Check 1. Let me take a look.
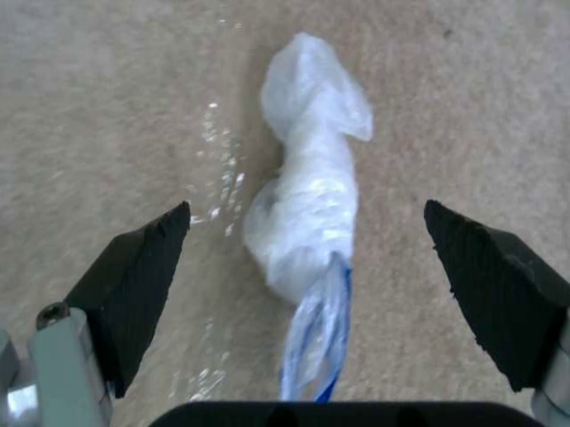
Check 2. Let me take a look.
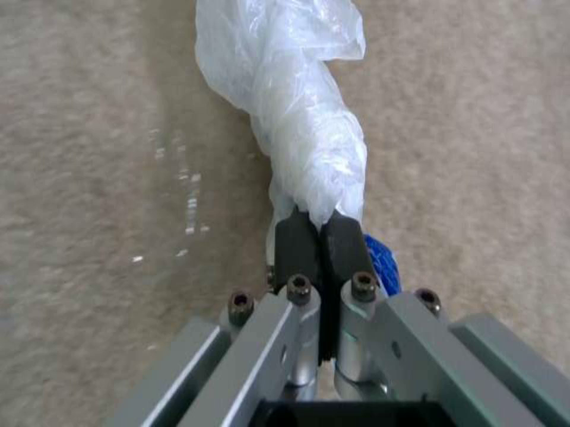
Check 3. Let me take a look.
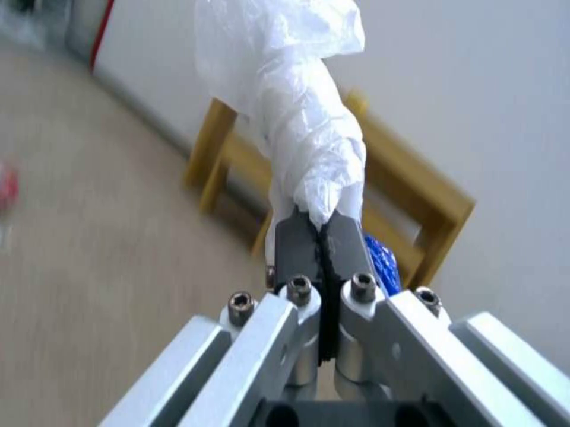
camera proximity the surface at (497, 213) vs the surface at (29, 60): the surface at (29, 60)
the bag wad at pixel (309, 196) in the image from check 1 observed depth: 6.3 in
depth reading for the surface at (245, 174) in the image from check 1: 7.5 in
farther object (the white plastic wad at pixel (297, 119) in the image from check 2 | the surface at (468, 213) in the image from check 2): the surface at (468, 213) in the image from check 2
